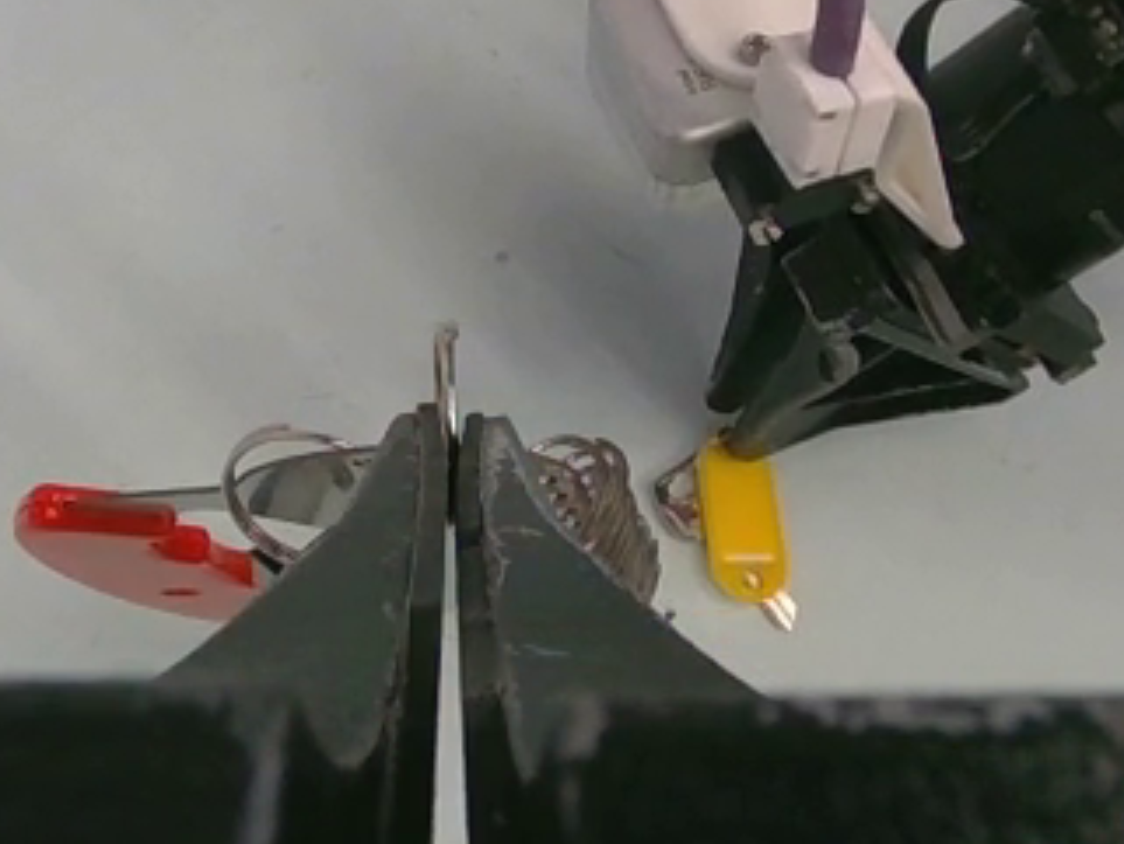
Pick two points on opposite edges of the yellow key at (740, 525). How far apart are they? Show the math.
Physical span ≈ 4.3 cm
Edges: (726, 450), (756, 605)
Apparent span = √((756 − 726)² + (605 − 450)²) = 158 px
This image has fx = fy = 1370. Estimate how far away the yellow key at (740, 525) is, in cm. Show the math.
Depth = focal length × physical span / apparent span = 1370 × 4.3 / 158 = 37.3 cm
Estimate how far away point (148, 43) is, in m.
0.44
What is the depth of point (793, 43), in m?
0.24
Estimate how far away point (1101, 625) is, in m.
0.38
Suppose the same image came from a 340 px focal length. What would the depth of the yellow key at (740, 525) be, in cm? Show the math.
Depth = focal length × physical span / apparent span = 340 × 4.3 / 158 = 9.3 cm
